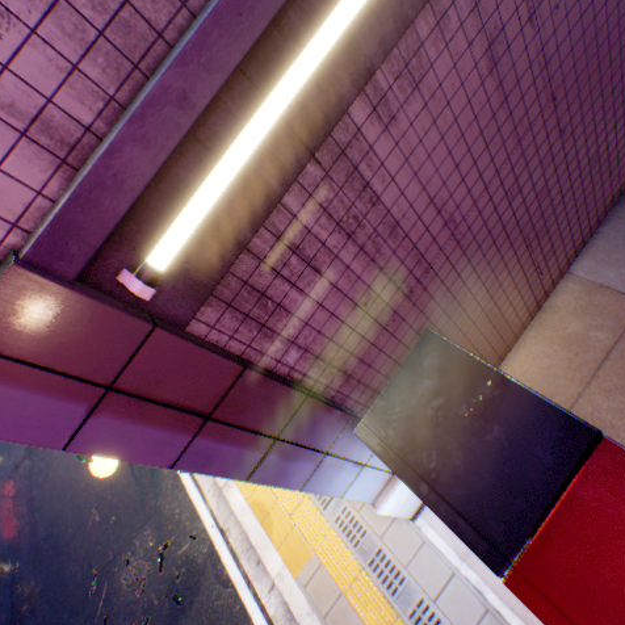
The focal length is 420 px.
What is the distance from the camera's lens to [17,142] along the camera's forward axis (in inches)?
49.9

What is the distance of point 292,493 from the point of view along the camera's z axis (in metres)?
5.47

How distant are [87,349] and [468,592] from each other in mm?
4120

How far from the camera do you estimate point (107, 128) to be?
140cm

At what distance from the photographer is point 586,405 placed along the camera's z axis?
163 inches

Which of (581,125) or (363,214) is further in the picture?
(581,125)

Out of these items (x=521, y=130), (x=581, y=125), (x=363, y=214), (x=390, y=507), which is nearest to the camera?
(x=363, y=214)

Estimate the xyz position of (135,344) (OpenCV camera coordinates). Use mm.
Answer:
(-749, 128, 1759)

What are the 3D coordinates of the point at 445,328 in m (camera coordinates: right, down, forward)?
(1.10, 0.12, 3.60)

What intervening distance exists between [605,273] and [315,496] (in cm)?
404

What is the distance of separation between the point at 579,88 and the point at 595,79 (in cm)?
23

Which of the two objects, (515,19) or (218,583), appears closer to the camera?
(515,19)

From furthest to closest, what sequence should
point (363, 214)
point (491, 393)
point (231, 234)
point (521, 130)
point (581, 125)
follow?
point (581, 125) > point (521, 130) > point (491, 393) > point (363, 214) > point (231, 234)

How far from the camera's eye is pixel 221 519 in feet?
20.2

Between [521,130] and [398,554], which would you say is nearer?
[521,130]

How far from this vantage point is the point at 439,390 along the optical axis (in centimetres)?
280

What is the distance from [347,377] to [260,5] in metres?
2.29

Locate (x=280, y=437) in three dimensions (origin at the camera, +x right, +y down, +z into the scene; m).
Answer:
(-0.21, 0.76, 2.69)

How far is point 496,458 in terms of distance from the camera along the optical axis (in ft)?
8.17

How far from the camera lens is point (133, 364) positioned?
70.7 inches

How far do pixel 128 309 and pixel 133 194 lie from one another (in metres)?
0.48

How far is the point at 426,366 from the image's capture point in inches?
114

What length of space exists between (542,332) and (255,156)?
3948 mm
